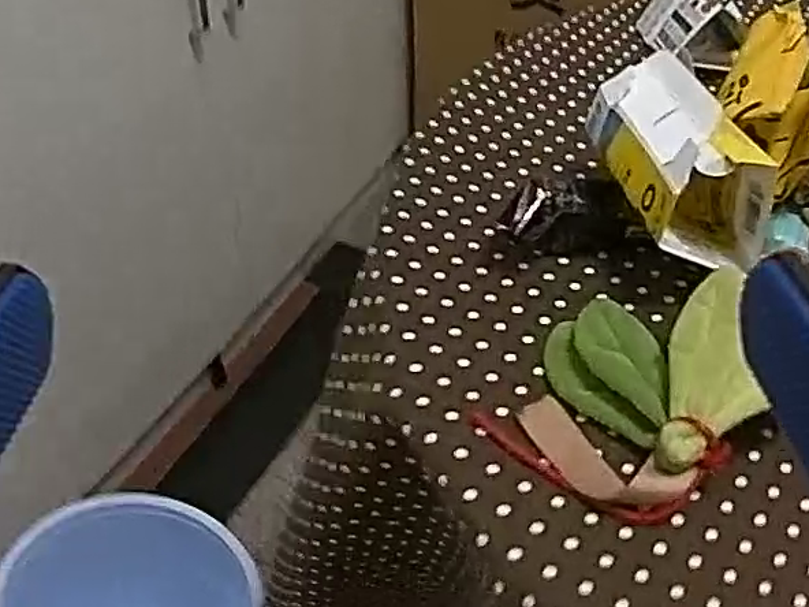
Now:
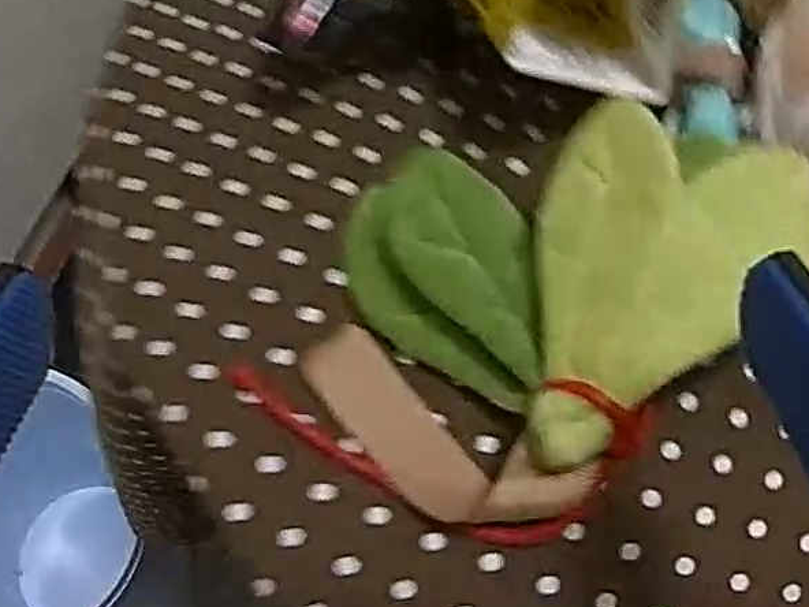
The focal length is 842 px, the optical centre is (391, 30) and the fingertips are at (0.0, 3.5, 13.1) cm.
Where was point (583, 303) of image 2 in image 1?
[694, 378]
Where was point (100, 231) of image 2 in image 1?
[373, 335]
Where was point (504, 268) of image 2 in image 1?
[647, 369]
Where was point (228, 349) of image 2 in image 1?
[468, 404]
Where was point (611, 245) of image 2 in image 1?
[712, 344]
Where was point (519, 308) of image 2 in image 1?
[655, 387]
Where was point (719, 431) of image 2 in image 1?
[772, 472]
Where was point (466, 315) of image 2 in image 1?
[621, 386]
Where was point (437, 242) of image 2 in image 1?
[605, 347]
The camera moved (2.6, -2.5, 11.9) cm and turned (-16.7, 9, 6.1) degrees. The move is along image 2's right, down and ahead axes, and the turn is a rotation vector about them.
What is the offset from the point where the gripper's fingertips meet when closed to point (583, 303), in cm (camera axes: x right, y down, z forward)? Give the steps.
In image 1: (694, 378)
Lens distortion: too large to triangulate
Depth by eye ≈ 14.9 cm
Right of the camera ≈ 3.6 cm
Down from the camera ≈ 5.1 cm
From the fingertips = (right, down, depth) - fingertips = (3.6, 5.1, 14.9) - (0.0, 3.5, 13.1) = (3.6, 1.6, 1.8) cm
Would closing now pinch that exact spot? no
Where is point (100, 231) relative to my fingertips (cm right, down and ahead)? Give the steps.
In image 1: (373, 335)
Lens distortion: too large to triangulate
Depth by eye ≈ 19.5 cm
Right of the camera ≈ -7.2 cm
Down from the camera ≈ 5.0 cm
From the fingertips = (right, down, depth) - fingertips = (-7.2, 5.0, 19.5) - (0.0, 3.5, 13.1) = (-7.2, 1.5, 6.4) cm
Would closing now pinch that exact spot? no
